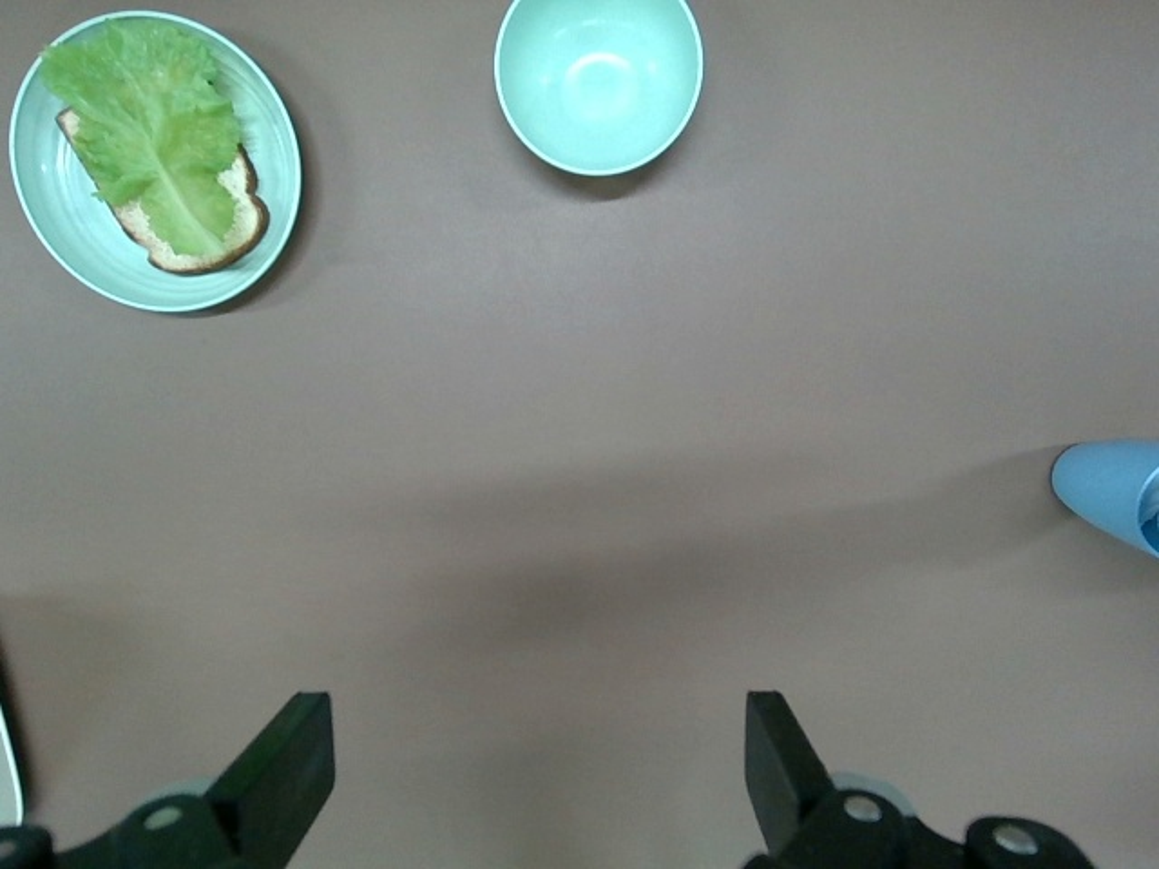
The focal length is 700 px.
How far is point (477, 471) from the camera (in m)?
0.549
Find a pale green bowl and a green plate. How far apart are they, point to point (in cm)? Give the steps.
Pale green bowl: at (598, 76), depth ~ 49.4 cm
Green plate: at (75, 225), depth ~ 50.6 cm
Gap across the image ~ 39.4 cm
Depth gap = 50.6 - 49.4 = 1.2 cm
Straight-line distance = sqrt(gap across the image**2 + depth gap**2) = sqrt(39.4**2 + 1.2**2) = 39.4 cm
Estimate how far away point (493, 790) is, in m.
0.596
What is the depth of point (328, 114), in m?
0.506
